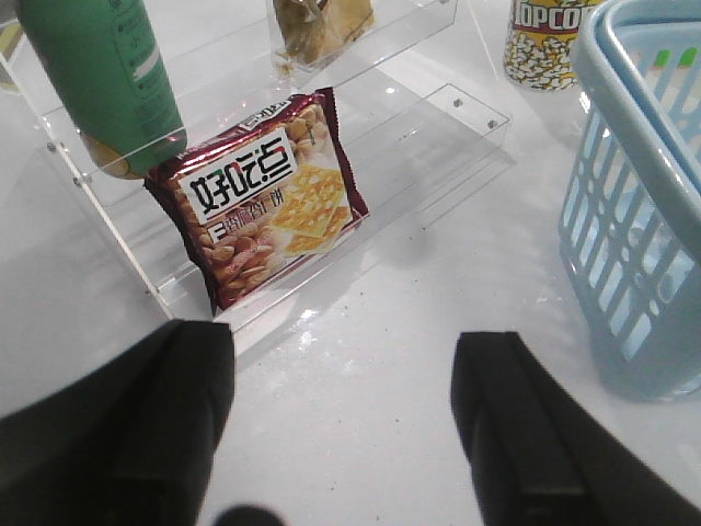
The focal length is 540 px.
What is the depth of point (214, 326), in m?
0.11
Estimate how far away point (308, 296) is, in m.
0.42
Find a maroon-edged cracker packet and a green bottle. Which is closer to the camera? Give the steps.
Maroon-edged cracker packet: pixel (259, 199), depth: about 36.9 cm
Green bottle: pixel (95, 46), depth: about 29.3 cm
Compare the depths: 29.3 < 36.9
Closer to the camera: green bottle
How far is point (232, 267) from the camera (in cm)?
37.7
